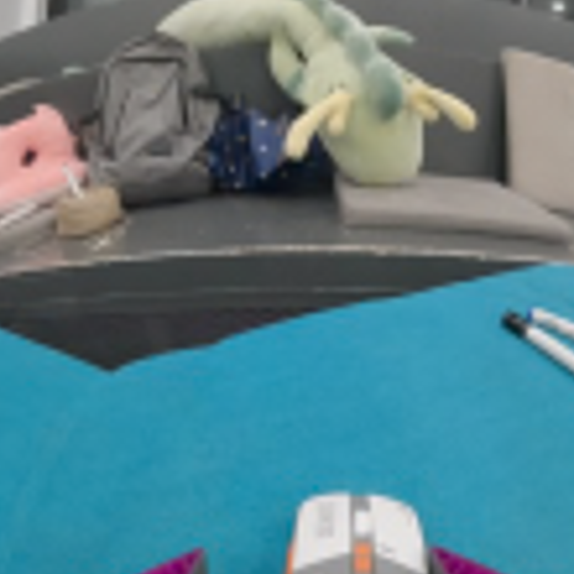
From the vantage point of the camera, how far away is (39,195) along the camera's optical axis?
0.99 m

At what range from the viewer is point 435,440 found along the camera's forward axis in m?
0.27

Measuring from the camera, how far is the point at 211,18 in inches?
43.79

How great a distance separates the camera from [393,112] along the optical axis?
2.687ft

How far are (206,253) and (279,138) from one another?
437 mm

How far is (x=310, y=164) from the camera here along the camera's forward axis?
1.14 m

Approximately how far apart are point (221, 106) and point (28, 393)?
3.012 feet

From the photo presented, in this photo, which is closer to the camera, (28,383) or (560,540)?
(560,540)

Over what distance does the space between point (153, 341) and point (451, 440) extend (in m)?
0.57

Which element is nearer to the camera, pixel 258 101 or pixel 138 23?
pixel 258 101

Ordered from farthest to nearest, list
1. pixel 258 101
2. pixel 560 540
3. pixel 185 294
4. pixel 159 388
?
pixel 258 101, pixel 185 294, pixel 159 388, pixel 560 540

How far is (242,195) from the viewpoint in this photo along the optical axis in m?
1.11

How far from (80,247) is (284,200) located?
0.45m

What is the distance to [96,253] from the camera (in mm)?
738

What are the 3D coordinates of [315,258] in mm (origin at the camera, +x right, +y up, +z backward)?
(42, 44, -682)

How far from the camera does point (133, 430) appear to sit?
0.29m

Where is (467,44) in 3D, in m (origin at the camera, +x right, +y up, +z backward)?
(0.616, 0.929, -1.400)
